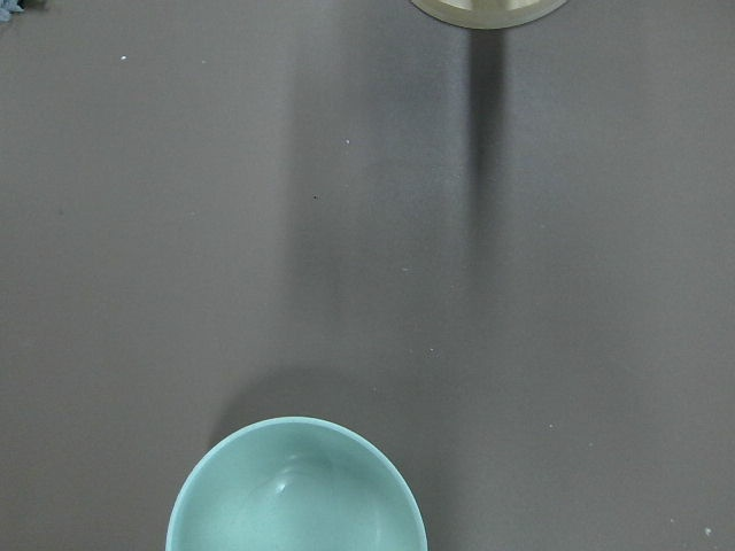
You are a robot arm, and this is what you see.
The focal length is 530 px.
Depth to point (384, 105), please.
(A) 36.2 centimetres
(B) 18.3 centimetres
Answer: A
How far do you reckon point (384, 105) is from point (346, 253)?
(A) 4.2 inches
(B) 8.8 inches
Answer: A
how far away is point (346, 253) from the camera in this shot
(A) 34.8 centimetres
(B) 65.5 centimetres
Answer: A
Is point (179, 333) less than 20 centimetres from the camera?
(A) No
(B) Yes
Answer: A
